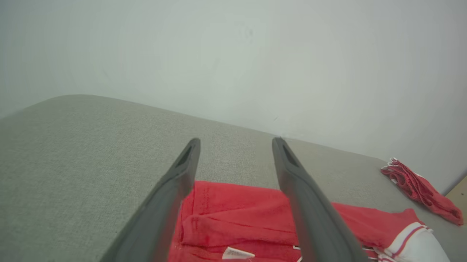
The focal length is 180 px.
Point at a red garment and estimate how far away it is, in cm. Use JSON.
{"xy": [416, 186], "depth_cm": 40.2}
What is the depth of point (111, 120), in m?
0.332
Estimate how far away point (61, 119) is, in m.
0.300
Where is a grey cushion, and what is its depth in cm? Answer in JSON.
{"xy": [91, 146], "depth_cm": 25.8}
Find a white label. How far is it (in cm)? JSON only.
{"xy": [232, 254], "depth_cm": 17.8}
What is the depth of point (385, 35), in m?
0.553
